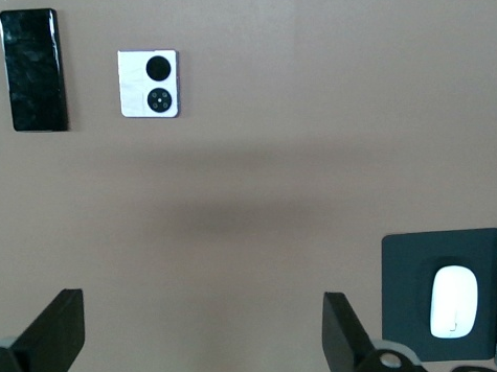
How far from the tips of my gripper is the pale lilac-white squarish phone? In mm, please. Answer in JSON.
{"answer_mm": 394}
